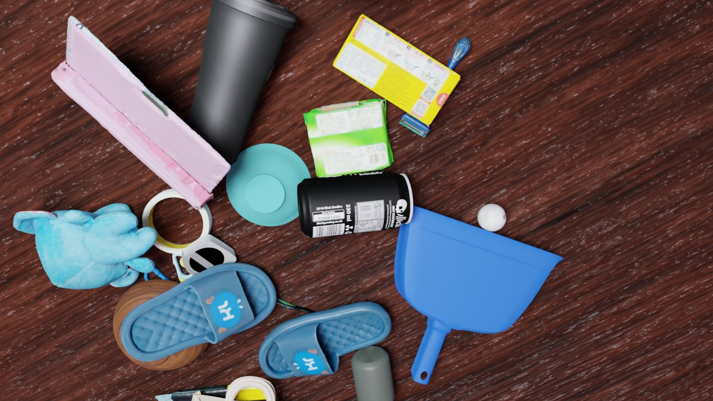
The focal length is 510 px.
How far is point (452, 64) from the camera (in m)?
0.682
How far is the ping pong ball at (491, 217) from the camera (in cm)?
73.4
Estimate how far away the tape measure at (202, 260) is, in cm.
73.6
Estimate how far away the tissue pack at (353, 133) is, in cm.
69.8
